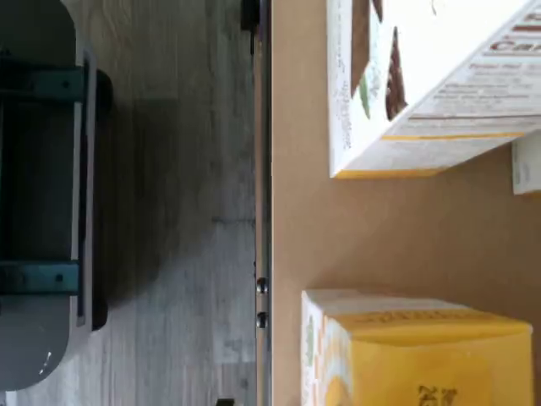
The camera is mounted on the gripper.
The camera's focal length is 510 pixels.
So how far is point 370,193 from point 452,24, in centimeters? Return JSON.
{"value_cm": 16.3}
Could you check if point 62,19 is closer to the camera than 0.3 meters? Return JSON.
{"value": false}
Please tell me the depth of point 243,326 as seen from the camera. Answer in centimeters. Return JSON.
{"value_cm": 97.5}
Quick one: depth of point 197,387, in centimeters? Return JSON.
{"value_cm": 95.9}
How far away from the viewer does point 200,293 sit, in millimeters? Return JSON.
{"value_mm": 976}
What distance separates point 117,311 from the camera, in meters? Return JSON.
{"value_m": 0.963}
